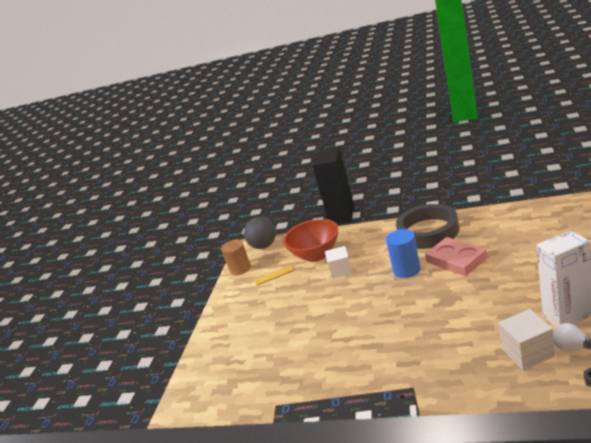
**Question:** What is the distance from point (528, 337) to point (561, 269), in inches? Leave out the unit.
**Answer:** 3.4

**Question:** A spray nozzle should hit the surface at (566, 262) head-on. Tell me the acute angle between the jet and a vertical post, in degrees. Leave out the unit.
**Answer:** 90

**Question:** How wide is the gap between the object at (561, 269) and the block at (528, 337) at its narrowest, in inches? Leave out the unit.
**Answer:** 1.2

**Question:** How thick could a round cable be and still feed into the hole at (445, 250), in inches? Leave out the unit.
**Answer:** 1.0

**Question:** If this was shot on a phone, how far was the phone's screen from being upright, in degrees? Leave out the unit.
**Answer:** 28

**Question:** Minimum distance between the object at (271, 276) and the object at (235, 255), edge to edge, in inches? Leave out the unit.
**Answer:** 1.5

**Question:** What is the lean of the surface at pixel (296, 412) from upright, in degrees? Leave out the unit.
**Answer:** 90

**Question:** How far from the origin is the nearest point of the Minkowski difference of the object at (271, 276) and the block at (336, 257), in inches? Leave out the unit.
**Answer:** 2.4

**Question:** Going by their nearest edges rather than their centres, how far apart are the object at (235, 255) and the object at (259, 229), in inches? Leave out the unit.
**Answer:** 0.9

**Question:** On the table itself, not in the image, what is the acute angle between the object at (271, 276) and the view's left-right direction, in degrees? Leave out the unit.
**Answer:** 17

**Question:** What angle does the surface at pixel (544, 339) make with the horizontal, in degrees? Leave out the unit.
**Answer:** 90

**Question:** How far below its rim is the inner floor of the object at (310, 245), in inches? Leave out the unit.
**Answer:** 1.5

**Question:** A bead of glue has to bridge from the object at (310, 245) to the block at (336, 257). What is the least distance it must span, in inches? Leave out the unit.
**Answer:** 0.3

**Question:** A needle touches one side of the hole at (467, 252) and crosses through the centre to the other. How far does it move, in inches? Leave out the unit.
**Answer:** 1.0

